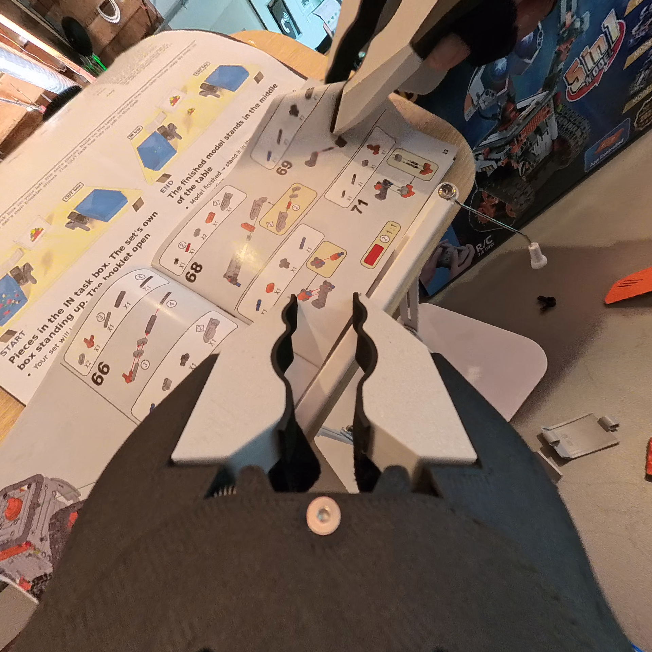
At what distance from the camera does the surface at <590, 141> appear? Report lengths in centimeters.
Somewhere near 29.6 centimeters.
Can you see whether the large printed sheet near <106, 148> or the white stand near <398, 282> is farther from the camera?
The farther one is the large printed sheet.
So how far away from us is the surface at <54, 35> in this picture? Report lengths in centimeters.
Maybe 333.0 centimeters.
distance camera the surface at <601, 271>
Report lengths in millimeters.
The depth is 259 millimeters.
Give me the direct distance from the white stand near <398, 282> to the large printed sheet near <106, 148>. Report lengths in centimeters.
approx 22.4 centimeters
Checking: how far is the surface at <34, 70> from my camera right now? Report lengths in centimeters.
290.1 centimeters.
